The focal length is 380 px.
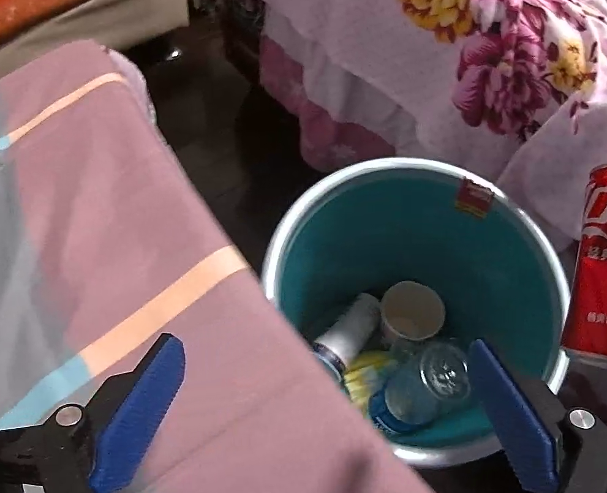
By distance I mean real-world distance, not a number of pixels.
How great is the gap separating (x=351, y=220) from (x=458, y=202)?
0.314ft

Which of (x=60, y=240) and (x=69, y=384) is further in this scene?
(x=60, y=240)

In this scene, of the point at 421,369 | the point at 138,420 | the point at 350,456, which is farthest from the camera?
the point at 421,369

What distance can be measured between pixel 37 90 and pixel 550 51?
1.486 feet

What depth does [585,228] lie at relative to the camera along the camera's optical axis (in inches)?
5.49

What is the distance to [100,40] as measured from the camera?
80.9 centimetres

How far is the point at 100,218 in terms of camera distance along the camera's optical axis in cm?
19.5

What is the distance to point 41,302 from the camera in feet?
0.550

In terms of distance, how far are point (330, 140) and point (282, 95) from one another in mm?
157

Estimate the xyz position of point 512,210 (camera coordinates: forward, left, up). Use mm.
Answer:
(277, -173, 30)

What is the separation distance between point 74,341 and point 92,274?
0.123ft

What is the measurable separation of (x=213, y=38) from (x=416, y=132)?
3.663 feet

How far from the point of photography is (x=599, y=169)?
134 millimetres

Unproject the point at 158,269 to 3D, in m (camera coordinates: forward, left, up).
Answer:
(0.183, 0.075, -0.012)

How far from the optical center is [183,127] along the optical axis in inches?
38.73

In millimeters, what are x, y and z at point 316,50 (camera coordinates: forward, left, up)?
(460, -15, 265)

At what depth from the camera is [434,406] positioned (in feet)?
1.132

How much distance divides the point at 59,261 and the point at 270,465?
0.154 metres

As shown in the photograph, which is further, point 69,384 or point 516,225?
point 516,225

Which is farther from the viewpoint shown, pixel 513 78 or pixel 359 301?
pixel 359 301

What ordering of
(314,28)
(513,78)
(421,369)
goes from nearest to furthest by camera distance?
(513,78) < (421,369) < (314,28)

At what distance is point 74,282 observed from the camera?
17.5 centimetres

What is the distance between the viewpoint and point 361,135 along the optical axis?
51.8cm
